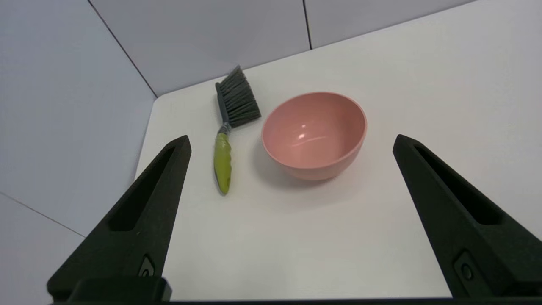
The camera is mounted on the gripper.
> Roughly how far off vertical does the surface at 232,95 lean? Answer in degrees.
74
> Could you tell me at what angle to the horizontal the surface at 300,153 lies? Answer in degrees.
19
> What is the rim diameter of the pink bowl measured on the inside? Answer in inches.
5.5
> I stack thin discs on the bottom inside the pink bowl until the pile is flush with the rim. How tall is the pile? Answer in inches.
2.5
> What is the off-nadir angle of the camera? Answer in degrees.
43
